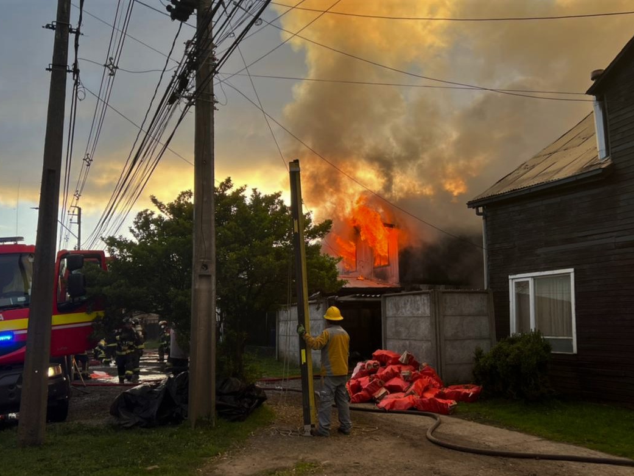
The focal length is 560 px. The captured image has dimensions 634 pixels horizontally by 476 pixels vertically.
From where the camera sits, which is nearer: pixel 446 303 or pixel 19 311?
pixel 19 311

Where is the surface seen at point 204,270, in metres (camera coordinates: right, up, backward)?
(-1.74, -0.50, -8.84)

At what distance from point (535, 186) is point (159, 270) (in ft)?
26.2

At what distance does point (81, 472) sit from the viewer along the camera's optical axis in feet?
21.1

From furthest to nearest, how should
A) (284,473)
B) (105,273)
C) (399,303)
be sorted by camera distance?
1. (399,303)
2. (105,273)
3. (284,473)

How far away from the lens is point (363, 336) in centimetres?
1974

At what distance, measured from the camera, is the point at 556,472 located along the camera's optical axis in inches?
244

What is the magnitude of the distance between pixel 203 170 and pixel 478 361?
6623 mm

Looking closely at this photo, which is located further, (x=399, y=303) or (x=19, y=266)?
(x=399, y=303)

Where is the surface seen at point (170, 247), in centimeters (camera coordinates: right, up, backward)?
(-279, -17, -1089)

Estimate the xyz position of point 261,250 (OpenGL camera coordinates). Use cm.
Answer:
(-104, -24, -1066)

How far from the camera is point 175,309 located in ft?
35.5

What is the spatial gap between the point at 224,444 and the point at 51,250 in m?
3.70

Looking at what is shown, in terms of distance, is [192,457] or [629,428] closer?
[192,457]

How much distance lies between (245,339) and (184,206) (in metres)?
3.35

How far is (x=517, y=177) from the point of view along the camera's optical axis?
538 inches

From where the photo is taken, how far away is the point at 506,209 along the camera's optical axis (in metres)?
13.0

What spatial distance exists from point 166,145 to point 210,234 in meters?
3.58

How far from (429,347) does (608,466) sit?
624 cm

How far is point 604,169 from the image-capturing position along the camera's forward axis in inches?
411

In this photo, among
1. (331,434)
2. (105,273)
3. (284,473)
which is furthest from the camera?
(105,273)

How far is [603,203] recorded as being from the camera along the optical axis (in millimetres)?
10702

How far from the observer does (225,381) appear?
9473 mm
